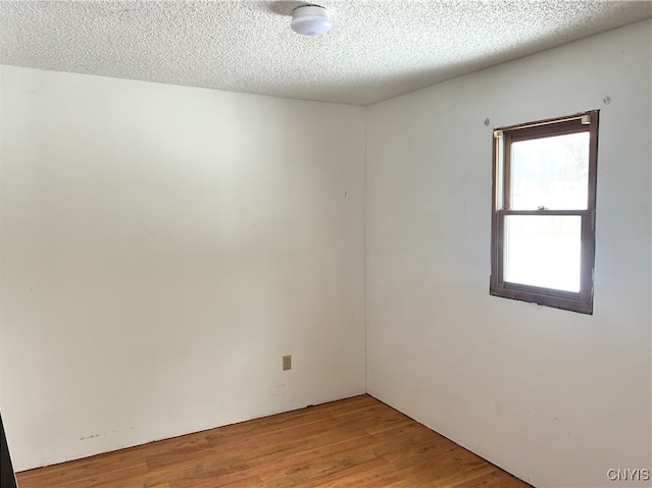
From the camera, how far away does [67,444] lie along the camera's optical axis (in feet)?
9.15

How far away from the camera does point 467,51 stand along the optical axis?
2.40 metres

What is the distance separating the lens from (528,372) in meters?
2.52

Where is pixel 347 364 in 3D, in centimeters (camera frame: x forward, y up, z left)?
(375, -98, -17)

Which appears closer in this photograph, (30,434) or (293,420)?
(30,434)

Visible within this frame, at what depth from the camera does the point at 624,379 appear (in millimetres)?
2093

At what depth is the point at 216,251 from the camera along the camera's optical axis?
3185mm

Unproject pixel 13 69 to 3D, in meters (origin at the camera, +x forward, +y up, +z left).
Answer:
(2.59, 0.98, 1.75)

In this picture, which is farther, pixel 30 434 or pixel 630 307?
pixel 30 434

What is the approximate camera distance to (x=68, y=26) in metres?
2.04

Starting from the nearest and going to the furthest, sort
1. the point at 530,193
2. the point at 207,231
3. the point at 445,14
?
1. the point at 445,14
2. the point at 530,193
3. the point at 207,231

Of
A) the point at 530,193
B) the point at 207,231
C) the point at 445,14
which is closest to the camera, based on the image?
the point at 445,14

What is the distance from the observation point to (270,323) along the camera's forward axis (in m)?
3.41

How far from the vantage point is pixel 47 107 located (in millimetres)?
2670

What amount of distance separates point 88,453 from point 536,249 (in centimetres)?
292

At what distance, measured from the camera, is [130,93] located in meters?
2.87

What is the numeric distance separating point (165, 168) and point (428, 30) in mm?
1818

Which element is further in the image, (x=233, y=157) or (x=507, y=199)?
(x=233, y=157)

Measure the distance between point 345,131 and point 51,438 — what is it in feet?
9.36

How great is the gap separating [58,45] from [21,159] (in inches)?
29.2

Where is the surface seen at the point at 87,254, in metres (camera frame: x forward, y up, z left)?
(2.80, -0.06, 1.45)

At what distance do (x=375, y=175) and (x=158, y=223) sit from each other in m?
1.65

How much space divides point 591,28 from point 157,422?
329 centimetres
